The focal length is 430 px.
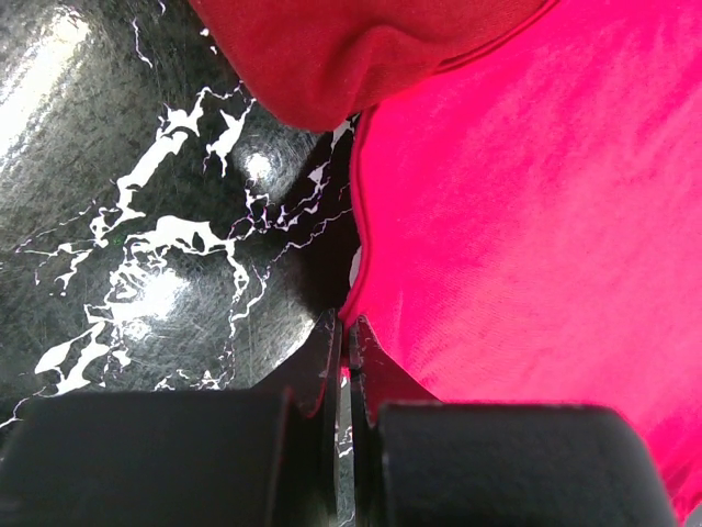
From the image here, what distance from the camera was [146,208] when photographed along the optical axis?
151 mm

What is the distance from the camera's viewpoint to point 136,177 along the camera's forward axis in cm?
14.6

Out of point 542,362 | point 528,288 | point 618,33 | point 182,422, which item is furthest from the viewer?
point 542,362

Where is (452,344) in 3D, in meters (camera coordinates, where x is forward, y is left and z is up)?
(0.232, -0.054, -0.042)

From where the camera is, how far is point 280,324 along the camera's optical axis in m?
0.19

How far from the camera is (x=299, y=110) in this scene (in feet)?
0.41

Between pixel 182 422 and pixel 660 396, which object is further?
pixel 660 396

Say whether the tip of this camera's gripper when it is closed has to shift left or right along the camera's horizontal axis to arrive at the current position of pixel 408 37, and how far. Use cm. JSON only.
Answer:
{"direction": "right", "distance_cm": 1.9}

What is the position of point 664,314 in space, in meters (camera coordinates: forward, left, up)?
(0.300, -0.221, -0.033)

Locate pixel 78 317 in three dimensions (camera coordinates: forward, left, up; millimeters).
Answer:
(157, 102, -19)

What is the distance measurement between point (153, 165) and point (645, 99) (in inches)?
9.14

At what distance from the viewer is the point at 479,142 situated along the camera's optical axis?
189 mm

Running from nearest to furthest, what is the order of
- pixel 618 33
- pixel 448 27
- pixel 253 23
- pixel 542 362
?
1. pixel 253 23
2. pixel 448 27
3. pixel 618 33
4. pixel 542 362

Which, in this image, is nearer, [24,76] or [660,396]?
[24,76]

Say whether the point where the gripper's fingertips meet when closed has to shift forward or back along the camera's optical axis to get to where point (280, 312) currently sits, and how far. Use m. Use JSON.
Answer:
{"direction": "forward", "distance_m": 0.039}

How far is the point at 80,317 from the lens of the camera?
6.20 inches

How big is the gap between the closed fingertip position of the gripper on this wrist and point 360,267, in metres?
0.03

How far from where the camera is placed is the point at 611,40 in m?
0.19

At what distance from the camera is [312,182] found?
17.0 cm

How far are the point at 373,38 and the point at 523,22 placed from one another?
56mm

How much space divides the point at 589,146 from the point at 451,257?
0.295 ft

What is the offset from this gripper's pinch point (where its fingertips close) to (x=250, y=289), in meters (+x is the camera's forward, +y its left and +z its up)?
(0.029, 0.041, 0.010)

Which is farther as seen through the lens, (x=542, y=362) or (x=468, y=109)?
(x=542, y=362)

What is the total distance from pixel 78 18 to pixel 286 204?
0.09m

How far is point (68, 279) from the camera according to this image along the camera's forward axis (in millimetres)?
151

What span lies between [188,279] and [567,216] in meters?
0.19

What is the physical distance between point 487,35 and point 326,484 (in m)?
0.14
